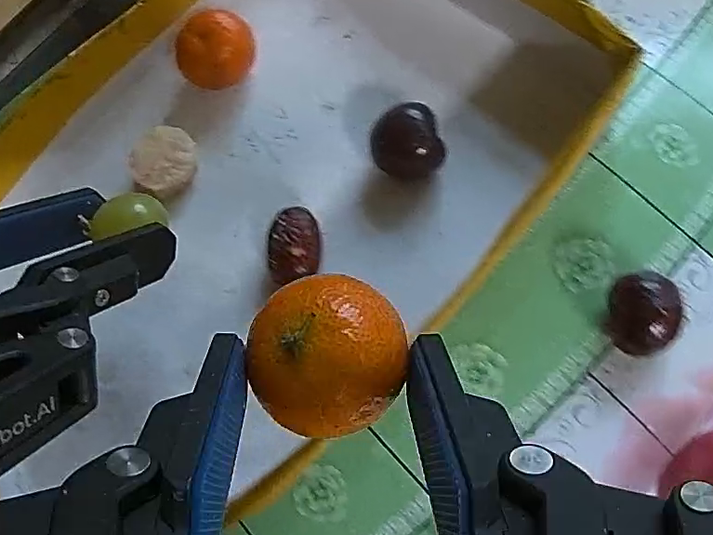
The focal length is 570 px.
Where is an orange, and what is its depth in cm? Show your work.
Location: (329, 345)
Edges: (274, 418), (379, 292)
Span in the image = √((379 - 274)² + (418 - 292)²) = 164 px
Real span ≈ 3.4 cm
Depth = focal length · real span / span in the image = 570 · 3.4 / 164 = 11.8 cm
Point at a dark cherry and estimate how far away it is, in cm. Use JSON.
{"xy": [644, 308], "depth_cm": 16.3}
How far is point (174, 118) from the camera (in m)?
0.26
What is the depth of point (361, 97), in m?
0.24
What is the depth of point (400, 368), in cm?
11.4
